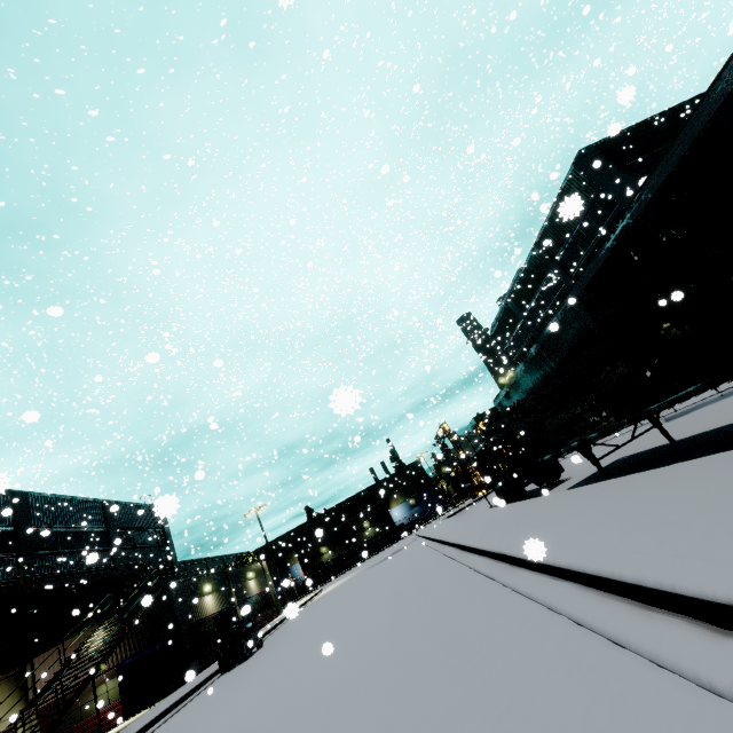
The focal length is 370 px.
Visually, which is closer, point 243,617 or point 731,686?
point 731,686

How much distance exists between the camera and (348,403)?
129cm

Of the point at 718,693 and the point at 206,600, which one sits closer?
the point at 718,693

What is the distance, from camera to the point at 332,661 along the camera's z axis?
7.23 meters

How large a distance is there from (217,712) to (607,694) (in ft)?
33.6

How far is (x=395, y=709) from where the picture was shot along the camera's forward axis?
12.2 feet

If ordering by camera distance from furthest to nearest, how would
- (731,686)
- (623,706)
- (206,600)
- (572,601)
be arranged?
1. (206,600)
2. (572,601)
3. (623,706)
4. (731,686)

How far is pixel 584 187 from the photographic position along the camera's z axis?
79.3 ft

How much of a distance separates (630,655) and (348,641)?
23.7 ft

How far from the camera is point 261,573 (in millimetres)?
34938

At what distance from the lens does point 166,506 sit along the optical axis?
2.14 m

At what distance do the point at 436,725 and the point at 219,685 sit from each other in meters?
14.4

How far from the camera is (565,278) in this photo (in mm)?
29266

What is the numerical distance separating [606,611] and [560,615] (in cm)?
73

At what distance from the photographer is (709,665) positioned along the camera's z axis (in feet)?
6.57

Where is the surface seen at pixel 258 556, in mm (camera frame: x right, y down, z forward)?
(-20413, 35751, 69125)

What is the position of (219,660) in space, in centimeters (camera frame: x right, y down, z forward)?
(-642, 1281, 1598)

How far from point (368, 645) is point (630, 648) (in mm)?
5711

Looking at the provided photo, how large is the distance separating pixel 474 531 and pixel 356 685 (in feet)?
25.8

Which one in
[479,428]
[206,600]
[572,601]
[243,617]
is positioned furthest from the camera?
[479,428]

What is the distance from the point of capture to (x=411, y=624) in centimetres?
658

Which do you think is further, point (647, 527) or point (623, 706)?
point (647, 527)

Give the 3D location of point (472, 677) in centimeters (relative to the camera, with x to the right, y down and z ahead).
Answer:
(102, 298, 352)
